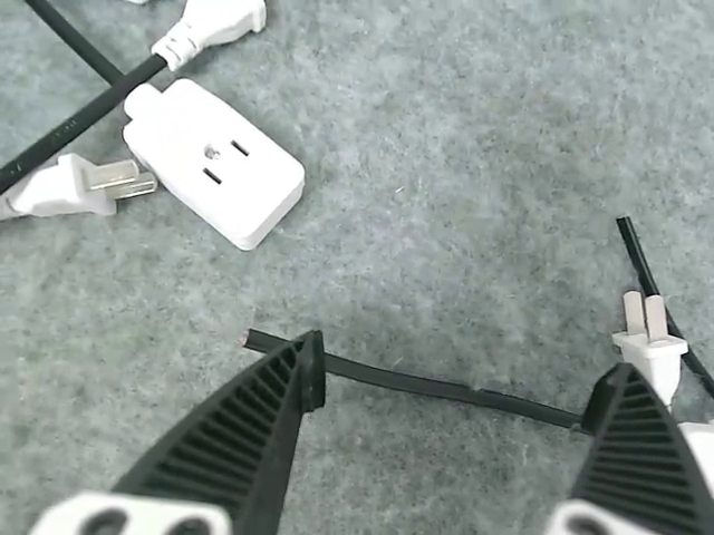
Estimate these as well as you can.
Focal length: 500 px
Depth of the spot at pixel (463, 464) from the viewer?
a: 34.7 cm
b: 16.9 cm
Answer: b
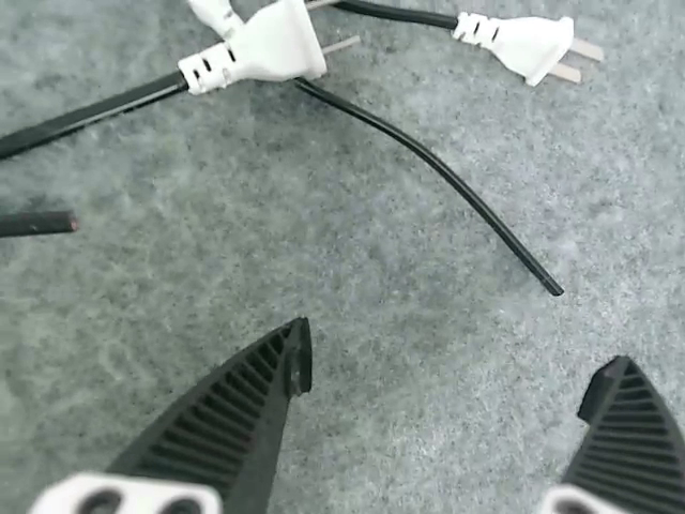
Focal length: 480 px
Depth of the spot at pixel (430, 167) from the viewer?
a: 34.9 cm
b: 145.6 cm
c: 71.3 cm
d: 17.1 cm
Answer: d
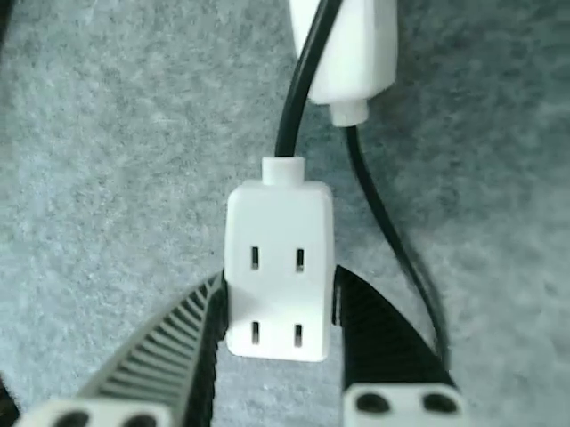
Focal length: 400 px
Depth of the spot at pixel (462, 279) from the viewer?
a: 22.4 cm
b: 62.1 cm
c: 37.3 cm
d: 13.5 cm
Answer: d
